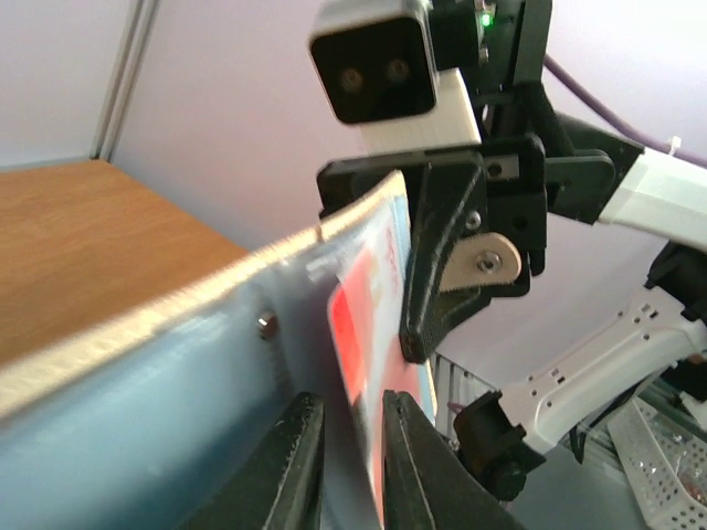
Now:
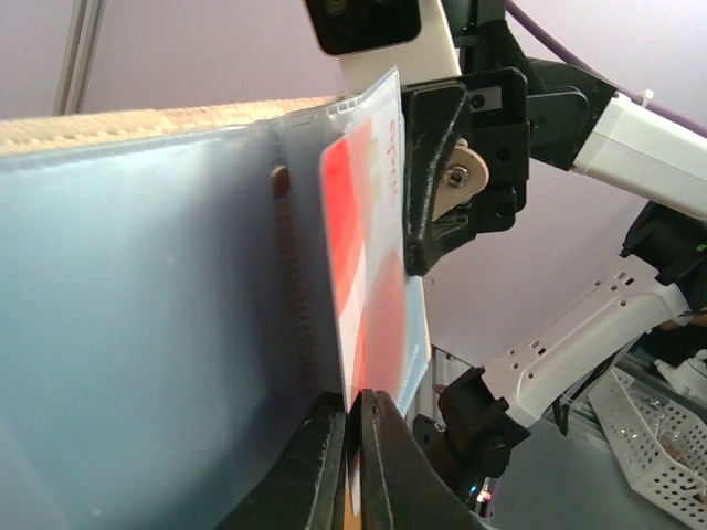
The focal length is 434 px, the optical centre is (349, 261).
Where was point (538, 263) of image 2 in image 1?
[561, 288]
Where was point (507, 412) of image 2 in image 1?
[524, 439]
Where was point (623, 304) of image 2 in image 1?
[646, 337]
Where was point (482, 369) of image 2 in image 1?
[499, 393]
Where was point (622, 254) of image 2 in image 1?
[647, 285]
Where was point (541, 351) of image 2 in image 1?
[561, 380]
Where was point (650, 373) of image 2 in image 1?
[673, 406]
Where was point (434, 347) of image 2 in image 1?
[453, 364]
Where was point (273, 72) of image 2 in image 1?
[310, 88]
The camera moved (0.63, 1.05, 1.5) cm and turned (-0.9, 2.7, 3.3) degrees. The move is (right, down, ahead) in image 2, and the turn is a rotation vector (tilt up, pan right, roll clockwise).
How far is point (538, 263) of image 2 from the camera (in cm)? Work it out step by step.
Match in image 1: (561, 288)
Lens distortion: small
Corrected for the turn = (561, 288) rotated by (0.9, -2.7, -3.3) degrees = (537, 269)
Disparity in y = 269 − 263 = 6 px, too small to triangulate
Depth ≈ 71.5 cm
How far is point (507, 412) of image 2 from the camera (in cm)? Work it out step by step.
Match in image 1: (524, 439)
Lens distortion: small
Corrected for the turn = (524, 439) rotated by (0.9, -2.7, -3.3) degrees = (509, 418)
Disparity in y = 418 − 412 = 6 px, too small to triangulate
Depth ≈ 42.2 cm
